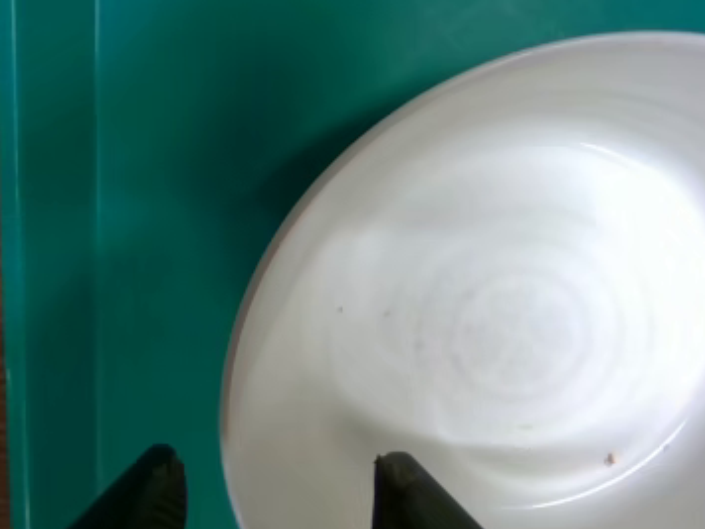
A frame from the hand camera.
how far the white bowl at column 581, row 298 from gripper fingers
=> Around 7.9 centimeters to the white bowl at column 581, row 298.
